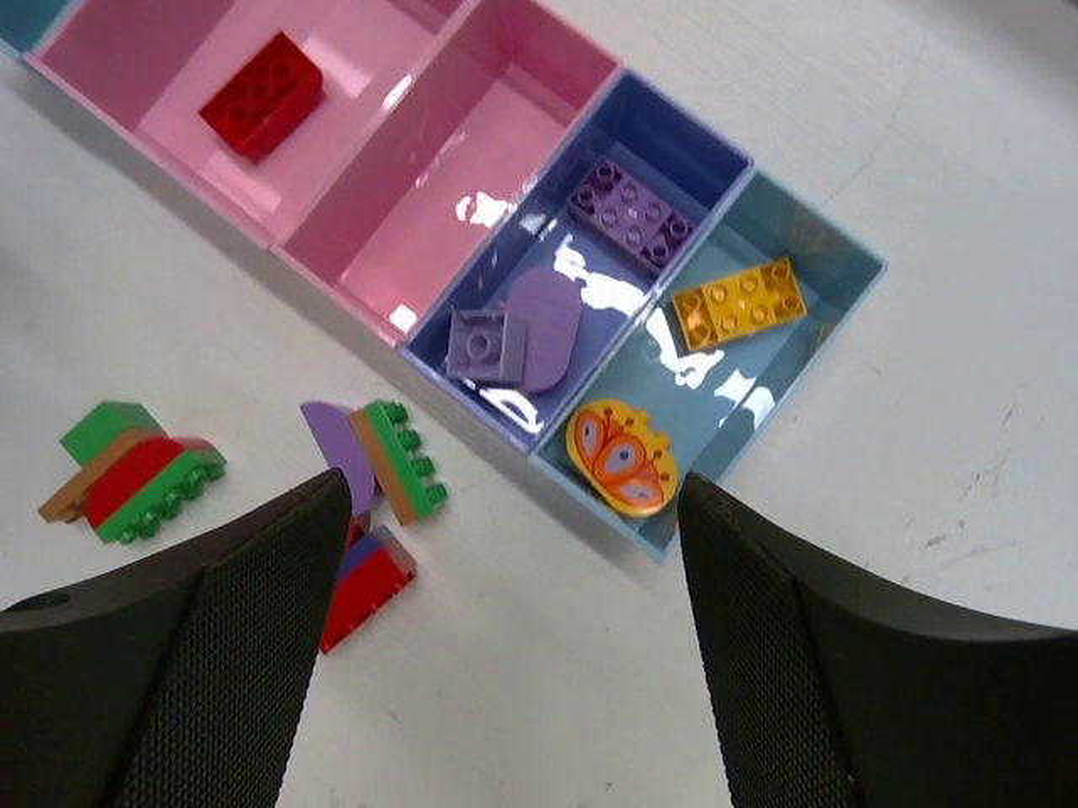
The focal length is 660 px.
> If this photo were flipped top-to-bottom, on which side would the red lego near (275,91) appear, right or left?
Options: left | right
left
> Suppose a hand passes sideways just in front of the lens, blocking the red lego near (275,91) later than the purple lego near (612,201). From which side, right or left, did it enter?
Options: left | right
right
